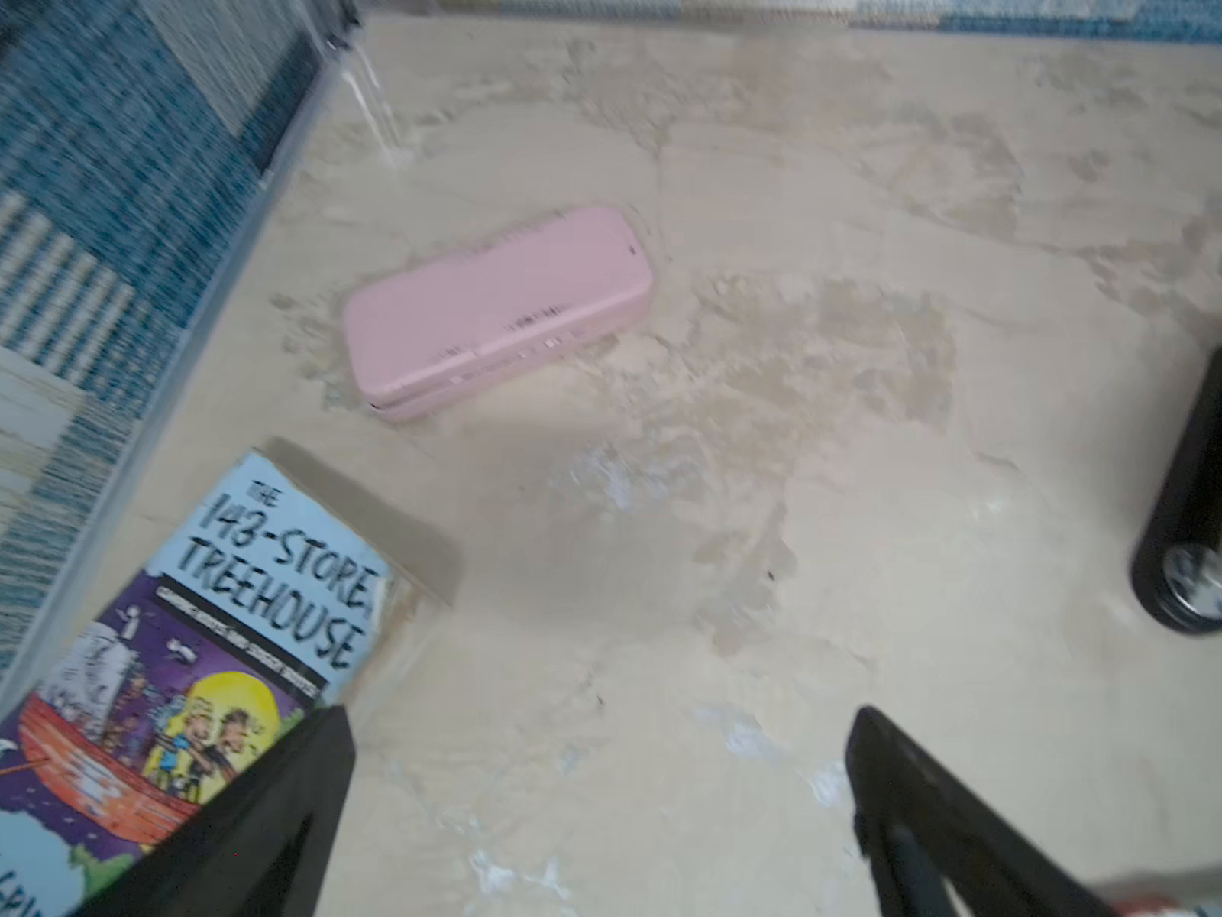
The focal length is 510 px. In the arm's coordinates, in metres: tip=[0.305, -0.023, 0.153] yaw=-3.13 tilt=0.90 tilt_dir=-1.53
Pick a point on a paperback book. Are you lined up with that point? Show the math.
Paperback book: at (205, 636)
Spot straight below the gripper: (603, 716)
Offset right in the picture ≈ -0.168 m
Offset up in the picture ≈ 0.030 m
Picture right, in the arm's axes = (cos(yaw), sin(yaw)) = (cos(-3.13), sin(-3.13)) = (-1.000, -0.012)
Picture up, in the arm's axes = (-sin(yaw), cos(yaw)) = (0.012, -1.000)
Move = offset right × picture right + offset up × picture up = -0.168 × (-1.000, -0.012) + 0.030 × (0.012, -1.000) = (0.168, -0.028) m
Target = tip + move = (0.305, -0.023) + (0.168, -0.028) = (0.473, -0.051) m
Length of the move = √(0.168² + (-0.028)²) = 0.170 m
Lined up (within 0.02 m)? 0.170 ≥ 0.02, so no
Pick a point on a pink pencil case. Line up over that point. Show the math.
Pink pencil case: at (497, 308)
Spot straight below the gripper: (603, 716)
Offset right in the picture ≈ -0.051 m
Offset up in the picture ≈ 0.179 m
Picture right, in the arm's axes = (cos(yaw), sin(yaw)) = (cos(-3.13), sin(-3.13)) = (-1.000, -0.012)
Picture up, in the arm's axes = (-sin(yaw), cos(yaw)) = (0.012, -1.000)
Move = offset right × picture right + offset up × picture up = -0.051 × (-1.000, -0.012) + 0.179 × (0.012, -1.000) = (0.053, -0.178) m
Target = tip + move = (0.305, -0.023) + (0.053, -0.178) = (0.358, -0.201) m
Length of the move = √(0.053² + (-0.178)²) = 0.186 m
Lined up before moving (within 0.02 m)? 0.186 ≥ 0.02, so no
